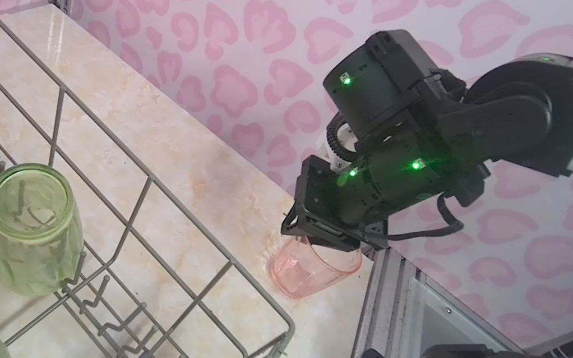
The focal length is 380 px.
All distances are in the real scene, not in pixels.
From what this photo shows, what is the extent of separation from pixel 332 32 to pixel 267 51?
10.1cm

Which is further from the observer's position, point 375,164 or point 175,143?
point 175,143

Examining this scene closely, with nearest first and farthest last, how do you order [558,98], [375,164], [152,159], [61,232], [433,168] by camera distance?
[61,232] < [558,98] < [433,168] < [375,164] < [152,159]

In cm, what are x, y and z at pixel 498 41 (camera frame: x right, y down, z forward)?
(24.1, -15.2, 56.2)

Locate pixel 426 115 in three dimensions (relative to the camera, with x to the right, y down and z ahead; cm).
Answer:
(9.8, -4.2, 32.7)

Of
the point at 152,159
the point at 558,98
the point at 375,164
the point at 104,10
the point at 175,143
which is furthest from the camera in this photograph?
the point at 104,10

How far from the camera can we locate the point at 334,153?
0.44 meters

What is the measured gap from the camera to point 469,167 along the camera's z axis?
31.5 centimetres

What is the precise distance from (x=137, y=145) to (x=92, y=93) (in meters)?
0.11

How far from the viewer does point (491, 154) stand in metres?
0.29

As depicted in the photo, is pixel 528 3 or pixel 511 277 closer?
pixel 528 3

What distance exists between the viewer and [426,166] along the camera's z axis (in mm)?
325

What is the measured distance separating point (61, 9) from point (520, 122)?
733 millimetres

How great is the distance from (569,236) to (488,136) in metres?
0.45

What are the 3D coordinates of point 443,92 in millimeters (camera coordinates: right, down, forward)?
(109, -58, 331)

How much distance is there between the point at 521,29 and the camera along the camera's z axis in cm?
55.2

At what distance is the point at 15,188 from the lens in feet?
0.79

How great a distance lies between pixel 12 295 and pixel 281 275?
1.068 feet

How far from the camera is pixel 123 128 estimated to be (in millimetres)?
529

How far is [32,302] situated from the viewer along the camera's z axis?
1.016 ft

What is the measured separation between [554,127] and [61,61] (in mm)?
588

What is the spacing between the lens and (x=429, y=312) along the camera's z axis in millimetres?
664
